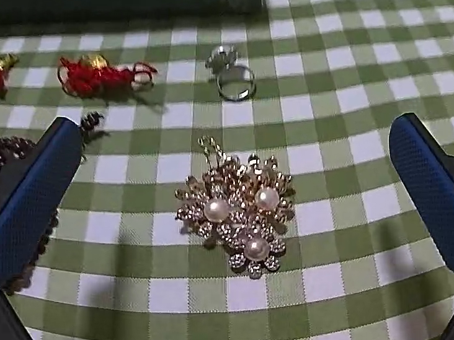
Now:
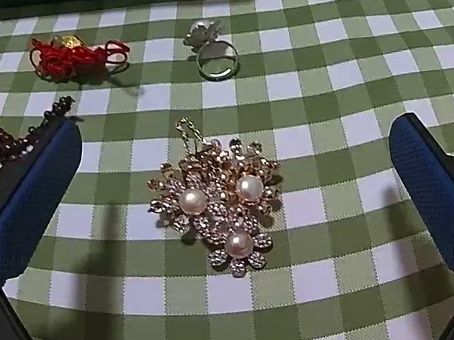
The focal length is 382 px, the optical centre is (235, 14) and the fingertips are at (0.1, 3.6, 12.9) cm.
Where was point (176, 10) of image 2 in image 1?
[196, 34]
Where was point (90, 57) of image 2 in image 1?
[117, 77]
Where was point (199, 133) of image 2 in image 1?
[219, 149]
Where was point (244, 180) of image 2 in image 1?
[262, 191]
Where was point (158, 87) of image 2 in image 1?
[181, 106]
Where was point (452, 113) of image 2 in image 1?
[449, 135]
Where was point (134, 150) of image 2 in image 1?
[160, 164]
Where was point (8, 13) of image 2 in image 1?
[31, 29]
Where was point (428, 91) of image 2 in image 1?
[428, 114]
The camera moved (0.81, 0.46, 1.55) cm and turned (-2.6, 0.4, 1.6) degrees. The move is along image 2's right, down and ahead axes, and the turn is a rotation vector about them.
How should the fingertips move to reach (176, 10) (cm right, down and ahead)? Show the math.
Match in image 1: (196, 34)
Lens distortion: small
With the camera's turn undone = (196, 34) rotated by (2.6, -0.4, -1.6) degrees = (194, 18)
Parallax in x = 194 − 176 = 18 px
Pixels from centre = 194 − 235 = -41 px
Depth = (focal length × move right − pixels from centre × move ahead) ÷ parallax = (382 × 0.81 − (-41) × 1.55) ÷ 18 = (309.42 − (-63.55)) ÷ 18 = 372.97 ÷ 18 = 20.7 cm
Right of the camera = (x − centre x) × depth ÷ focal length = (176 − 235) × 20.7 ÷ 382 = -3.2 cm
Down from the camera = (y − centre y) × depth ÷ focal length = (10 − 14) × 20.7 ÷ 382 = -0.2 cm
From the fingertips = (right, down, depth) − fingertips = (-3.2, -0.2, 20.7) − (0.1, 3.6, 12.9) = (-3.3, -3.8, 7.8) cm
Between the fingers? no
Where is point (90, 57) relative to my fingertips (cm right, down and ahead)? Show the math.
Match in image 1: (117, 77)
Lens distortion: too large to triangulate
Estimated depth ≈ 16.7 cm
Right of the camera ≈ -6.8 cm
Down from the camera ≈ 2.0 cm
From the fingertips = (right, down, depth) − fingertips = (-6.8, 2.0, 16.7) − (0.1, 3.6, 12.9) = (-6.9, -1.6, 3.8) cm
Between the fingers? no
